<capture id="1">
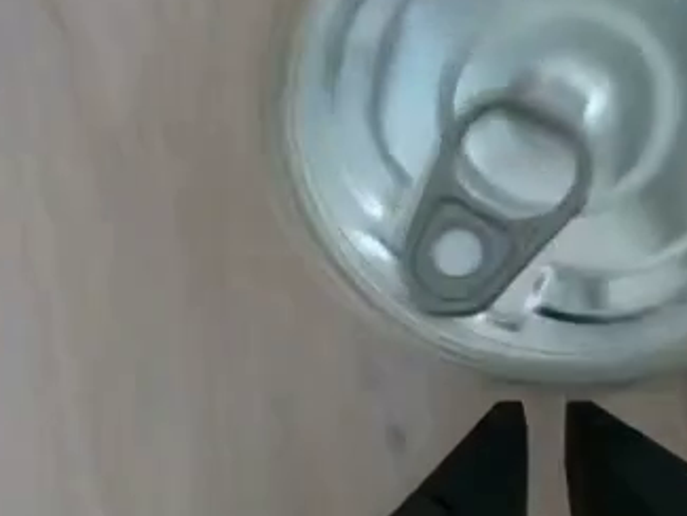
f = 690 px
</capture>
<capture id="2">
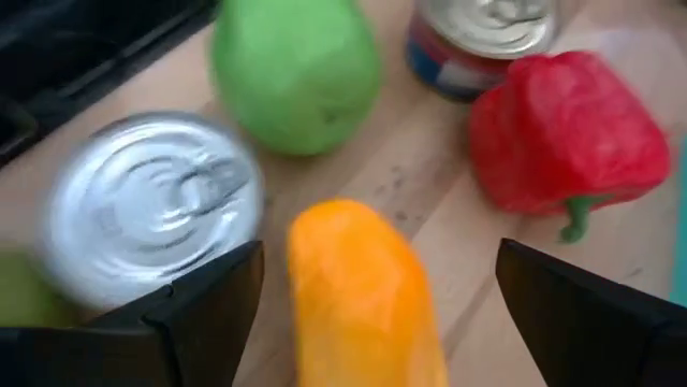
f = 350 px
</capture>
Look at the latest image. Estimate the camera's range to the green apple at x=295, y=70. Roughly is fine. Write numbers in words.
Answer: thirteen centimetres
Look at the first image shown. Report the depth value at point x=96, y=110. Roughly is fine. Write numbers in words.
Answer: fifteen centimetres
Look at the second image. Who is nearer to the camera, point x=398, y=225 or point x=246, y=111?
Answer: point x=246, y=111
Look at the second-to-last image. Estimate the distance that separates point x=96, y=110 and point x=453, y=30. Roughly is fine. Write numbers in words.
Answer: seven centimetres
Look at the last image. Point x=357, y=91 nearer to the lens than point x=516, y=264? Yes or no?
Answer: no
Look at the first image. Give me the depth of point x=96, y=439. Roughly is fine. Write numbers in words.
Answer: fourteen centimetres
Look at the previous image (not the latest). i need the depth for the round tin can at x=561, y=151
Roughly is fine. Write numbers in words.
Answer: twelve centimetres
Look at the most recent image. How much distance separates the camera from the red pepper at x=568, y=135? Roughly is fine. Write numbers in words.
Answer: fourteen centimetres
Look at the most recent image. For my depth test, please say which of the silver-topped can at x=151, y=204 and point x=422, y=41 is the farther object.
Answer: point x=422, y=41
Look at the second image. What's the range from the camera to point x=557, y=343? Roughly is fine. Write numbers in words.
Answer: eight centimetres
